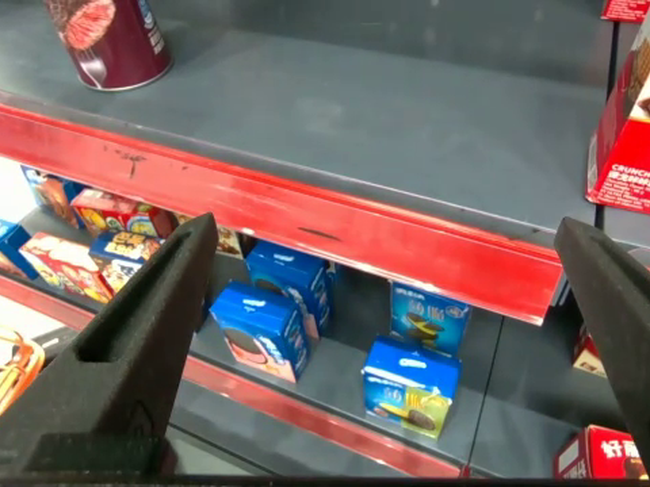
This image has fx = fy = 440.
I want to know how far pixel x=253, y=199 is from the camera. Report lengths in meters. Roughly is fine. 0.27 m
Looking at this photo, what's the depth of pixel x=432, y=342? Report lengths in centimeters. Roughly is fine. 57 cm
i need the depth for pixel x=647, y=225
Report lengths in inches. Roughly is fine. 8 in
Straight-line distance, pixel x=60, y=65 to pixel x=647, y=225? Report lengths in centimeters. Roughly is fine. 42 cm
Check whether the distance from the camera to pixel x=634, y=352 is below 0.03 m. No
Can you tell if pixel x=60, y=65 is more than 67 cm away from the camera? No
